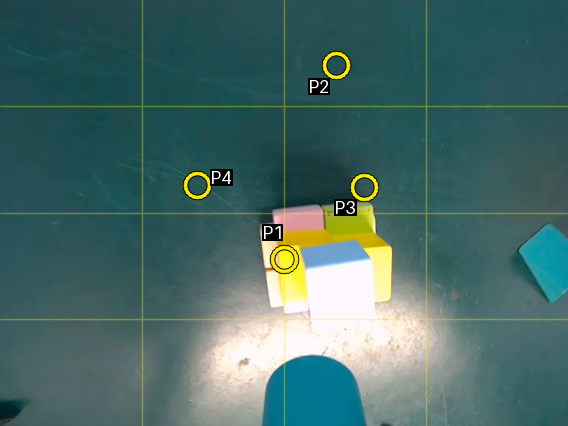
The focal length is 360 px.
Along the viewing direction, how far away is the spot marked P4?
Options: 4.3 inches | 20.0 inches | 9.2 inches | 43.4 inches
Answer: 9.2 inches
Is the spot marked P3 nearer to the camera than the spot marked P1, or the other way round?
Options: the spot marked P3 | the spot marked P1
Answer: the spot marked P1
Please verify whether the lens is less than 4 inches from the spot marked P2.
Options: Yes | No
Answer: No
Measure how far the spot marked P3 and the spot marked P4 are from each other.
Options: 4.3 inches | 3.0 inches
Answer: 4.3 inches
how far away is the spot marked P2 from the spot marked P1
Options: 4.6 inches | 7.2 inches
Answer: 4.6 inches
